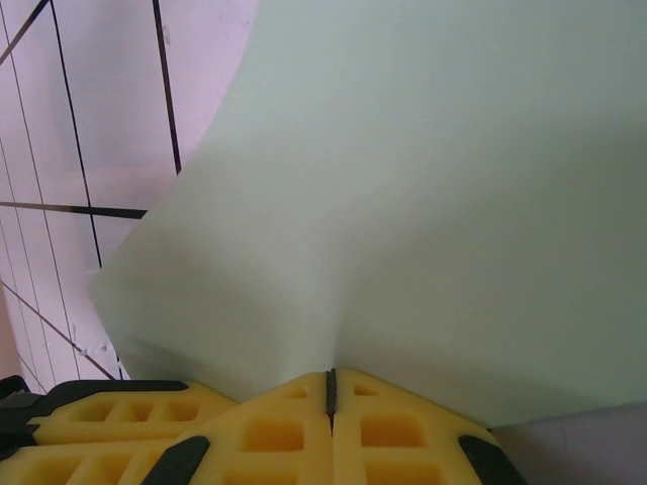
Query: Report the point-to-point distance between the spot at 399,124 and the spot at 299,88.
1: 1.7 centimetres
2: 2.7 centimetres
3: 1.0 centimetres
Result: 2
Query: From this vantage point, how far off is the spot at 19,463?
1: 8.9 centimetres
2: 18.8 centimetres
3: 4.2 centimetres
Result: 1
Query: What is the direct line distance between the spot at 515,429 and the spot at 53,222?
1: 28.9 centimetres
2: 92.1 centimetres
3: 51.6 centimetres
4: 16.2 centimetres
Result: 1
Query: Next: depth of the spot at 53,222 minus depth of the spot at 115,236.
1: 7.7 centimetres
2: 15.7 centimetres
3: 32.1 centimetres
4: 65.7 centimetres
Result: 1
